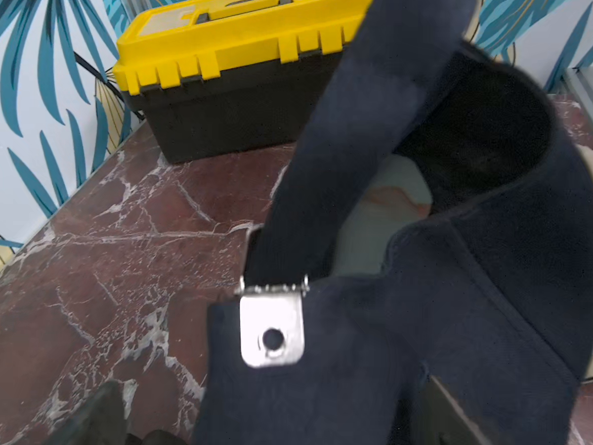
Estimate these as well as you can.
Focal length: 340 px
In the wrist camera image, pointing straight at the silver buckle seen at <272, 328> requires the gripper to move up.
